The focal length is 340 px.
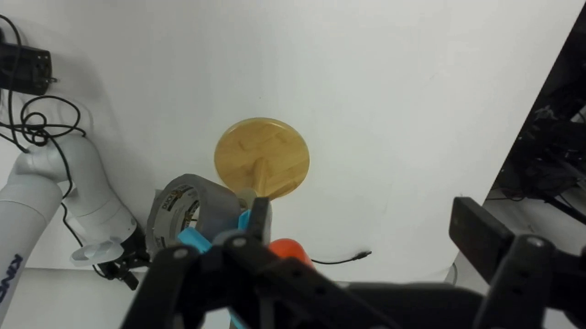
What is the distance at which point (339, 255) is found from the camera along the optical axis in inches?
28.70

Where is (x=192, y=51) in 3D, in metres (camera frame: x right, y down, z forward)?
(-0.147, -0.166, 0.489)

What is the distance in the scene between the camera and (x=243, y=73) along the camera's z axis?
50.8 centimetres

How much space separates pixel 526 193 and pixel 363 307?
1165 mm

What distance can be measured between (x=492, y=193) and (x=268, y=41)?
3.233 ft

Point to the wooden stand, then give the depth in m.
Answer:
(261, 153), 0.570 m

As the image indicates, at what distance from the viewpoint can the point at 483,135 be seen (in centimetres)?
56.6

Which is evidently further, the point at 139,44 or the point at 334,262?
the point at 334,262

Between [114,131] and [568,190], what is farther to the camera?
[568,190]

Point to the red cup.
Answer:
(290, 248)

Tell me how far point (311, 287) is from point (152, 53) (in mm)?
497

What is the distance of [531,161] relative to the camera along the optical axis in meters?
0.950

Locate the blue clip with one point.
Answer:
[194, 239]

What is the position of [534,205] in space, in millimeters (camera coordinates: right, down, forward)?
(822, 139, 1148)

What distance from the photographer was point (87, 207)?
57.5 cm

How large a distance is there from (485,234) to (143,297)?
0.399 ft

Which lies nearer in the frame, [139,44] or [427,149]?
[139,44]

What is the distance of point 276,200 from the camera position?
64.3cm

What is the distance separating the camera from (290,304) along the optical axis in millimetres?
84

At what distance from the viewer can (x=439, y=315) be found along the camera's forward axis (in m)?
0.085
